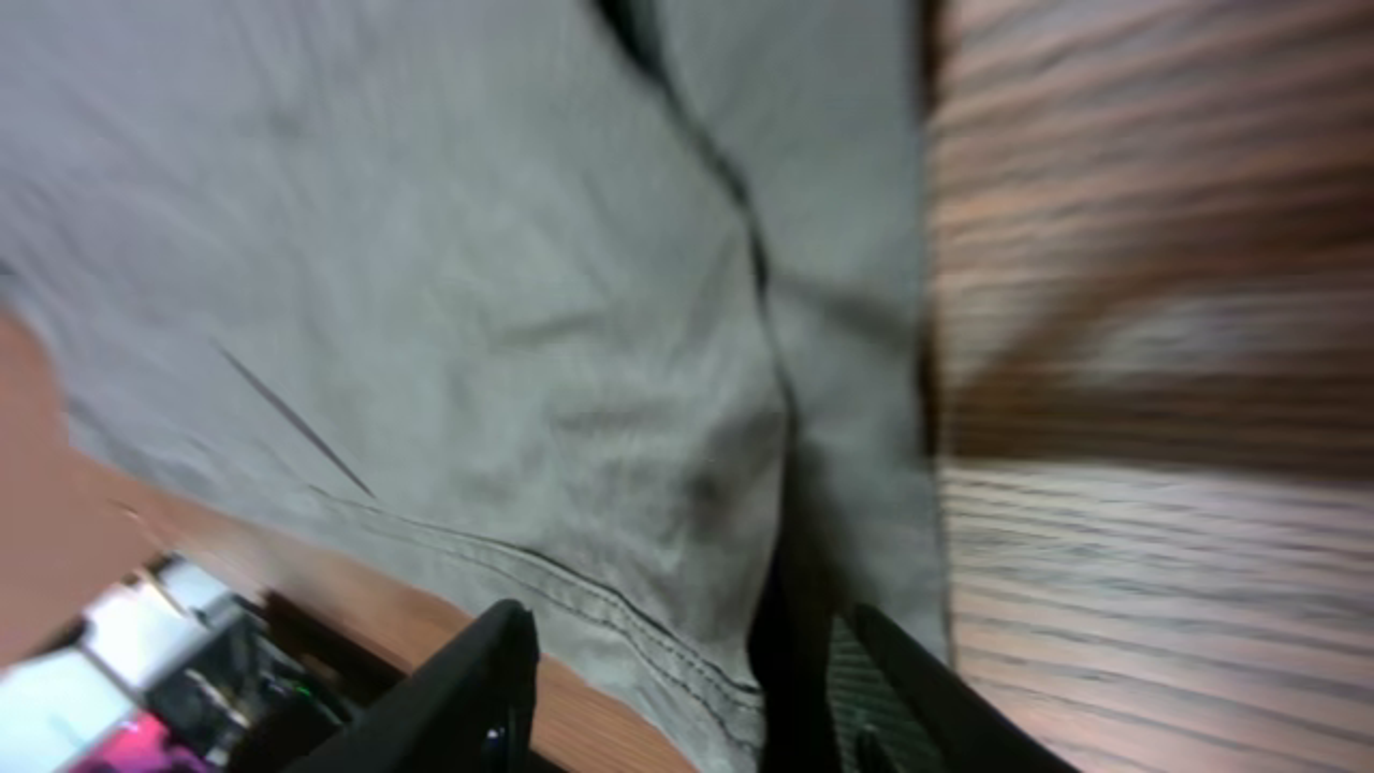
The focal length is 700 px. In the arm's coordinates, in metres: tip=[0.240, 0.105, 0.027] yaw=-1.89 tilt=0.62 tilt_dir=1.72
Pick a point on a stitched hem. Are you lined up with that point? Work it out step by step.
Stitched hem: at (623, 613)
Going straight down, the gripper lands at: (808, 457)
Offset right in the picture ~ -0.044 m
Offset up in the picture ~ -0.083 m
Picture right, in the arm's axes = (cos(yaw), sin(yaw)) = (cos(-1.89), sin(-1.89)) = (-0.314, -0.949)
Picture up, in the arm's axes = (-sin(yaw), cos(yaw)) = (0.949, -0.314)
Move = offset right * picture right + offset up * picture up = -0.044 * (-0.314, -0.949) + (-0.083) * (0.949, -0.314) = (-0.065, 0.068) m
Target = tip + move = (0.240, 0.105) + (-0.065, 0.068) = (0.175, 0.173) m
Distance to move = sqrt((-0.065)**2 + 0.068**2) = 0.094 m
Lined up (within 0.02 m)? 0.094 >= 0.02, so no
